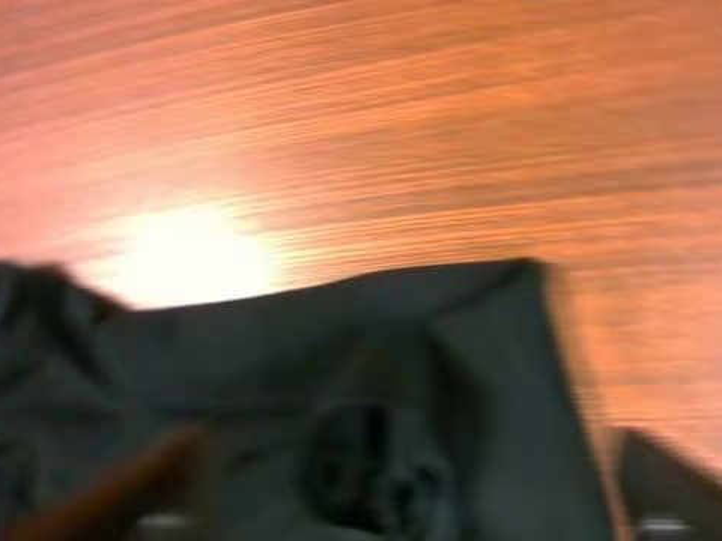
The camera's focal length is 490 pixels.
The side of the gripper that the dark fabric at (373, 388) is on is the left.
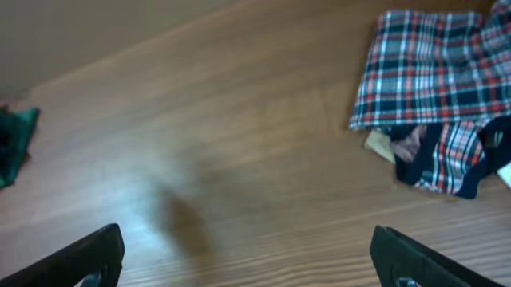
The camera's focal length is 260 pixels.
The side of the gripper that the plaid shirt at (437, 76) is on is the right.
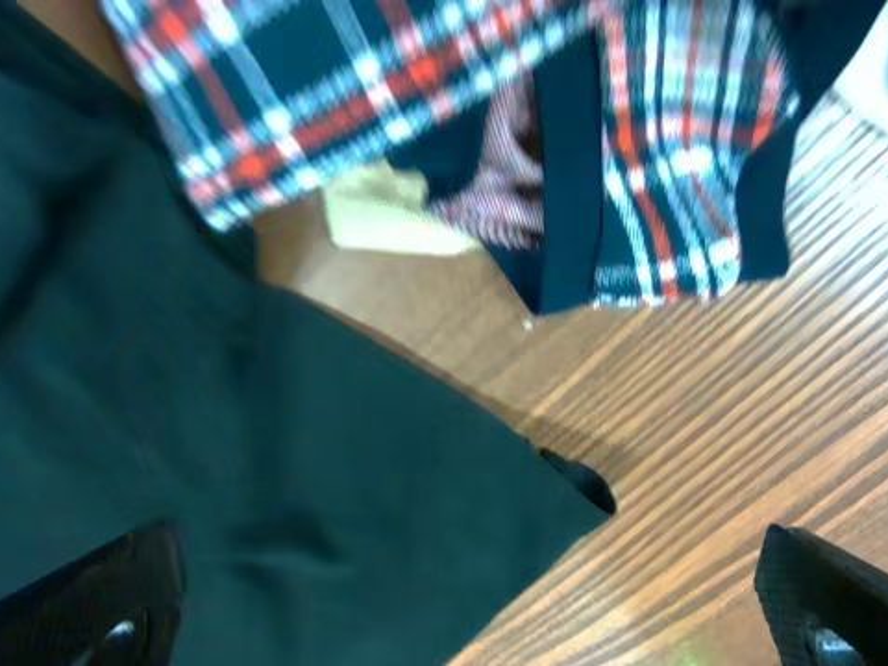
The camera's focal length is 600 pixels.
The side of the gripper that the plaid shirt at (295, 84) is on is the left.
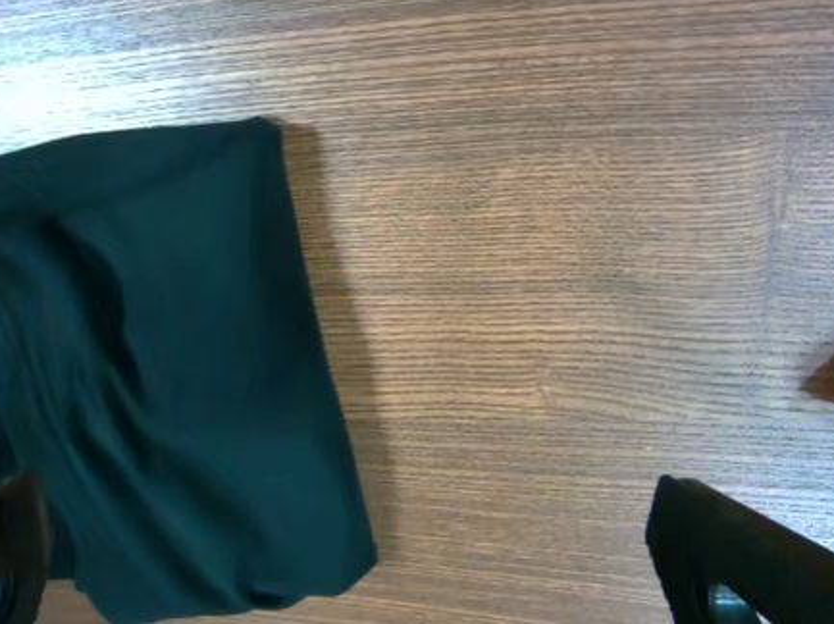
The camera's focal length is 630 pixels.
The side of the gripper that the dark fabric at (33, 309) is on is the left.
